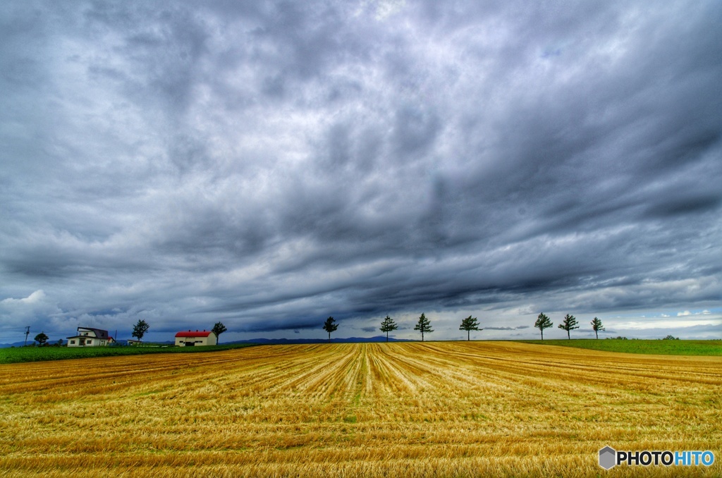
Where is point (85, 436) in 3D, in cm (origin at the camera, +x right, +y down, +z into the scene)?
(-886, 636, 1053)

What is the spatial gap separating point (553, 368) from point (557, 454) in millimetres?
25145

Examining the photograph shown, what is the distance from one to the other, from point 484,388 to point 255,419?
13.2 m

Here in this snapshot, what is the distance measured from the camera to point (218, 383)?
2198 centimetres

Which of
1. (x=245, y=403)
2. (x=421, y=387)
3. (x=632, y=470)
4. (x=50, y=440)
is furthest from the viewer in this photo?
(x=421, y=387)

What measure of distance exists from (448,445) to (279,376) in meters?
18.9

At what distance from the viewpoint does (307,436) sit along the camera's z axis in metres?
10.6

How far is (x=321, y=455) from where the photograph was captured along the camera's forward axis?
8836 mm

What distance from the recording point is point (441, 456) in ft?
28.5

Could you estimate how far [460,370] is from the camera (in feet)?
94.2

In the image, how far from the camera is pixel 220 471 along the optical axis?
7805mm

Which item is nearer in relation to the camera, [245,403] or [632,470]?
[632,470]

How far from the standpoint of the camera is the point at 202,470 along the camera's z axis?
7.87 meters

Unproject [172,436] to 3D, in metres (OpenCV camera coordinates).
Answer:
(-6.08, 6.38, 10.56)

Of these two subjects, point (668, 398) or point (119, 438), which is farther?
point (668, 398)

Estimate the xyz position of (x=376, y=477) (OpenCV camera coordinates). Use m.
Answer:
(0.36, 5.47, 7.51)

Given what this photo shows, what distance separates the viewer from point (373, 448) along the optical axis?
9.32 meters

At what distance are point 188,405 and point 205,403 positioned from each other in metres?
0.72

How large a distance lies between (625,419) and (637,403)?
385 cm

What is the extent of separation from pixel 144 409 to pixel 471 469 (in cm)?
1390

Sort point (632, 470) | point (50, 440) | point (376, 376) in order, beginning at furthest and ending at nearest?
point (376, 376)
point (50, 440)
point (632, 470)

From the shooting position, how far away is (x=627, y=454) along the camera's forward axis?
339 inches

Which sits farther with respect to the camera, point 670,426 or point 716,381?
point 716,381
